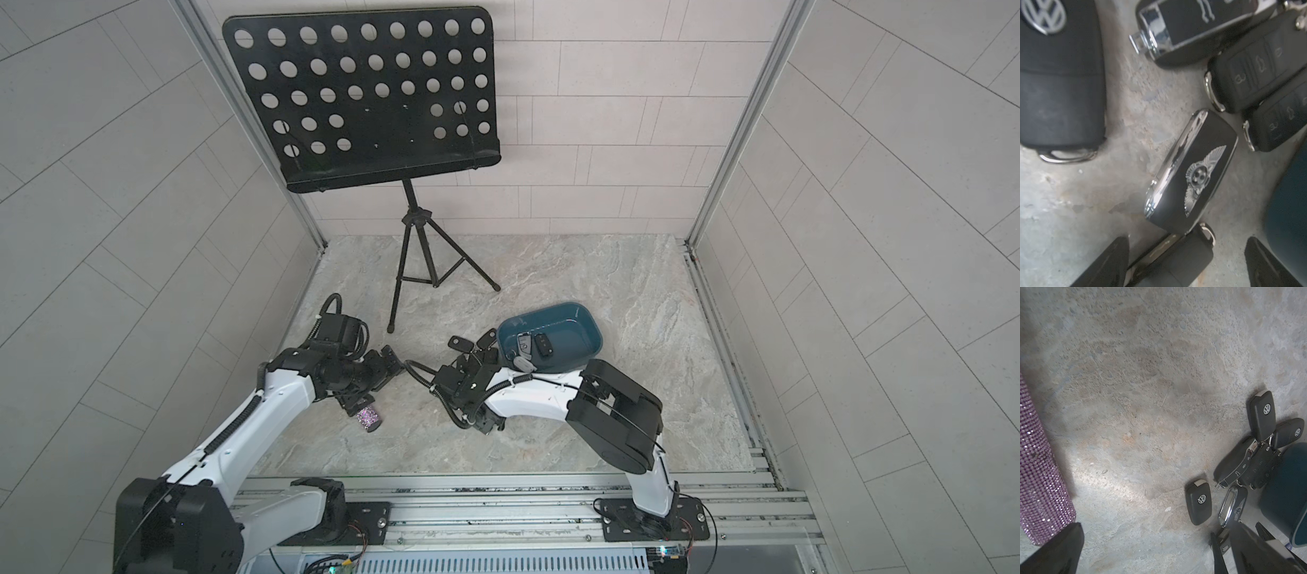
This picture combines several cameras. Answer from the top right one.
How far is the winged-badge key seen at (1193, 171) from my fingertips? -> The gap is 1.6 inches.
